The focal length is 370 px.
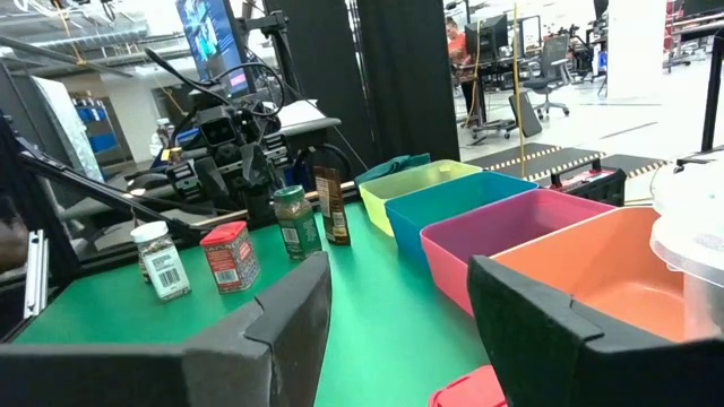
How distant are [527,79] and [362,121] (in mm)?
3654

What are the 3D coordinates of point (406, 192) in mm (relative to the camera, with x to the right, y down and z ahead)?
(69, -24, 680)

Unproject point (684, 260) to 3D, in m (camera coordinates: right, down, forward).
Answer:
(0.147, 0.025, 0.169)

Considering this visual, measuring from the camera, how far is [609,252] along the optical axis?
34.5 cm

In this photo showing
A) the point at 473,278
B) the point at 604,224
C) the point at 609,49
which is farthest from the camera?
the point at 609,49

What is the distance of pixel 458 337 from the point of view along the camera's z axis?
13.55 inches

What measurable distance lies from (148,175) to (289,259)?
67.7 cm

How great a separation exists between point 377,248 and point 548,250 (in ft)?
0.884

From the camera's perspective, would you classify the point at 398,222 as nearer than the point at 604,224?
No

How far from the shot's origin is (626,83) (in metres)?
4.996

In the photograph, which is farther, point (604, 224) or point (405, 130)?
point (405, 130)

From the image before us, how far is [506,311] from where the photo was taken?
82 mm

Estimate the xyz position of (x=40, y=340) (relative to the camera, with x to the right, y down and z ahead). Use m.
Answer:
(-0.435, 0.178, 0.482)

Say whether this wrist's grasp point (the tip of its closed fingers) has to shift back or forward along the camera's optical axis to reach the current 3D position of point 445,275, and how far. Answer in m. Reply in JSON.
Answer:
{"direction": "forward", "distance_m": 0.279}

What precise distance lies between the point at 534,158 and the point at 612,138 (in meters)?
0.835

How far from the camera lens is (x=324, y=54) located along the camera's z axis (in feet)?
6.991

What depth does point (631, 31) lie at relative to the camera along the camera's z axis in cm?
477.8

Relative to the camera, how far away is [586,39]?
5.196 metres

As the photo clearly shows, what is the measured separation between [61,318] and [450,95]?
210.2 cm

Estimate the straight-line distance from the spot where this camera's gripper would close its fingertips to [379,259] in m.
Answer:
0.412

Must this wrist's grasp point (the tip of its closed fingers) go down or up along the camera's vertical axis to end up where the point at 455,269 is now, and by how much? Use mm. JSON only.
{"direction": "down", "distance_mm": 44}

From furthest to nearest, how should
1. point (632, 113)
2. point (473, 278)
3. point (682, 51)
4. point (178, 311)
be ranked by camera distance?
point (682, 51), point (632, 113), point (178, 311), point (473, 278)

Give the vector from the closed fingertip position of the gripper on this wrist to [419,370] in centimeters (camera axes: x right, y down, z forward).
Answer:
(3.3, 12.3, 20.7)

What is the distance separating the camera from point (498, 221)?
0.455 meters

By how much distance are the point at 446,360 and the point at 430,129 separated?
6.861 feet

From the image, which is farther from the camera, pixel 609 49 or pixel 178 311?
pixel 609 49

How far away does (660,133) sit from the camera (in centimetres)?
347.5
